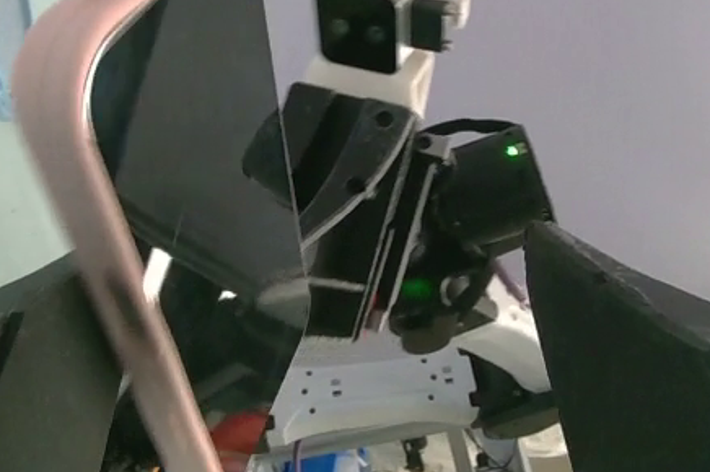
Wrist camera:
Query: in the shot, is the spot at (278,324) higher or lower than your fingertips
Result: lower
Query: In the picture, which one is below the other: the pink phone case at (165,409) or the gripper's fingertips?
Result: the pink phone case at (165,409)
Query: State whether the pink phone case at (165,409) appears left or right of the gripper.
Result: left
